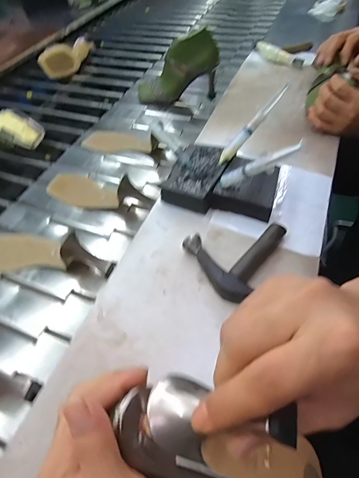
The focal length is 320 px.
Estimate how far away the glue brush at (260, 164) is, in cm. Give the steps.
Edges: (219, 184), (301, 147)
True span parallel to the image plane ~ 11.5 cm
Apparent span = sqrt((301 - 219)**2 + (184 - 147)**2) = 90 px
Depth = focal length * true span / apparent span = 320 * 11.5 / 90 = 40.9 cm
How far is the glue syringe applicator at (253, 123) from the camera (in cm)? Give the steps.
Edges: (288, 87), (218, 163)
True span parallel to the image plane ~ 15.9 cm
Apparent span = sqrt((288 - 218)**2 + (163 - 87)**2) = 103 px
Depth = focal length * true span / apparent span = 320 * 15.9 / 103 = 49.4 cm
